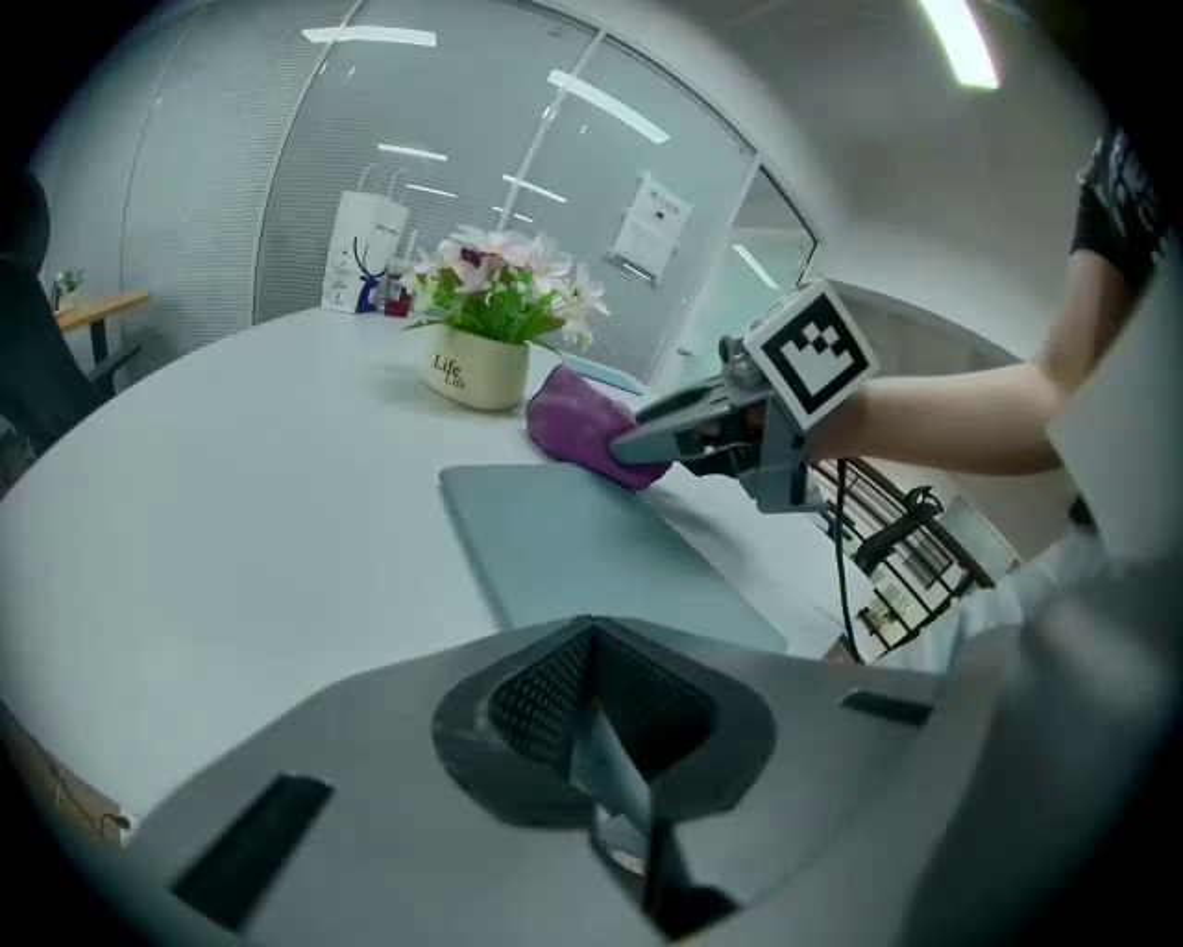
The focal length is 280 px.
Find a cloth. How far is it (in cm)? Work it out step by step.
Location: (585, 424)
Edges: (533, 394), (656, 479)
Span in pixels = sqrt((656 - 533)**2 + (479 - 394)**2) = 150 px
Physical span ~ 13.6 cm
Distance from the camera = focal length * physical span / span in pixels = 280 * 13.6 / 150 = 25.4 cm
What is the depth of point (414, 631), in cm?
9.6
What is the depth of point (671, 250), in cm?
121.6
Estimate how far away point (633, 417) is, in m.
0.233
